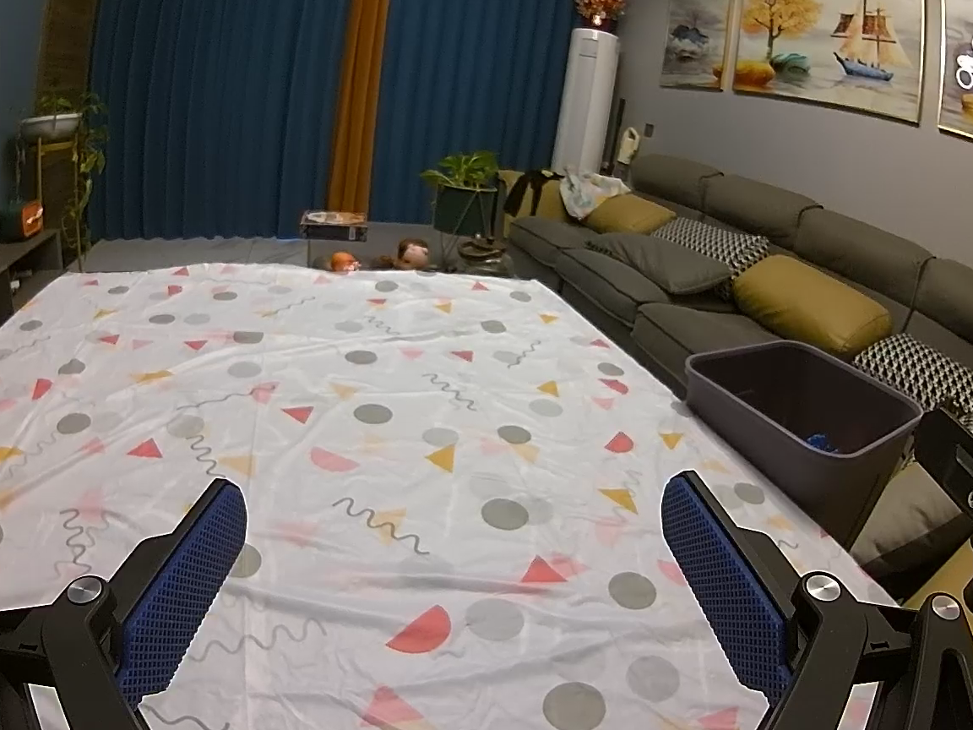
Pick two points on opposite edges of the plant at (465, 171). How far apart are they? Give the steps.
Physical size ≈ 24.3 cm
Edge pixels: (425, 171), (498, 171)
Size in the image = 498 - 425 = 73 px
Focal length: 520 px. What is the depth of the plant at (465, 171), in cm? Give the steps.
Depth = focal length × physical size / size in the image = 520 × 24.3 / 73 = 173.1 cm
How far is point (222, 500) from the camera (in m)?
0.088
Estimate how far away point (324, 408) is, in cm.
42.7
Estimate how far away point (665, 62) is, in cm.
284.6
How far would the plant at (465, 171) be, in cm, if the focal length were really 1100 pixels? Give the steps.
Depth = focal length × physical size / size in the image = 1100 × 24.3 / 73 = 366.2 cm
